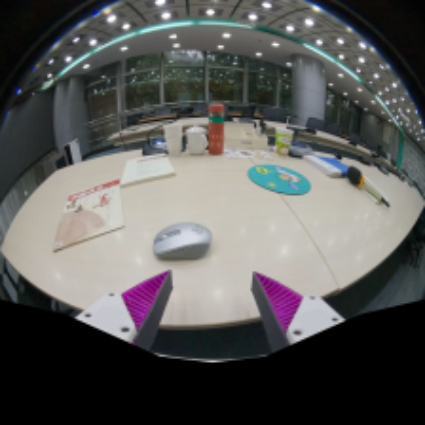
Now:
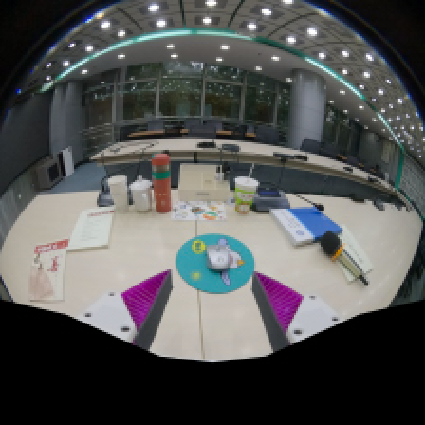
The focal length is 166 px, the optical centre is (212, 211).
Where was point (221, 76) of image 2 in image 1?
[220, 64]
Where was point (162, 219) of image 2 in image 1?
[218, 158]
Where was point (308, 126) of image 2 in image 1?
[311, 106]
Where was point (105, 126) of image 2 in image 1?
[110, 117]
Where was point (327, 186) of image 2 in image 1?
hidden
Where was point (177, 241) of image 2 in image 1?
[242, 168]
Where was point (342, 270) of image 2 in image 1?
[368, 195]
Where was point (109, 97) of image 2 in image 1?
[109, 91]
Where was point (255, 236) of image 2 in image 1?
[299, 168]
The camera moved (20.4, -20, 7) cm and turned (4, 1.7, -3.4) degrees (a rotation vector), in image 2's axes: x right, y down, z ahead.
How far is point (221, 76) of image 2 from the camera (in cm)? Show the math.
Match in image 1: (220, 64)
Lens distortion: too large to triangulate
Depth by eye ≈ 384.8 cm
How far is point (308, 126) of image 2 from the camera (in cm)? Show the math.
Match in image 1: (311, 106)
Lens distortion: too large to triangulate
Depth by eye ≈ 315.8 cm
